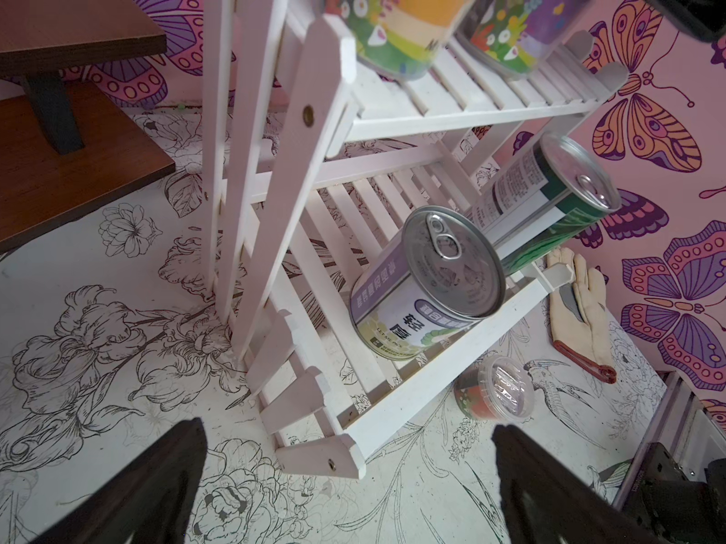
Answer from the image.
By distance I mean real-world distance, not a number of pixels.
* **pixel (159, 88) / pixel (575, 456) distance:** 73.9 cm.
* **pixel (548, 78) depth:** 21.1 cm.
* **pixel (133, 148) camera depth:** 34.2 cm.
* **Euclidean pixel (146, 292)–pixel (394, 67):** 30.7 cm.
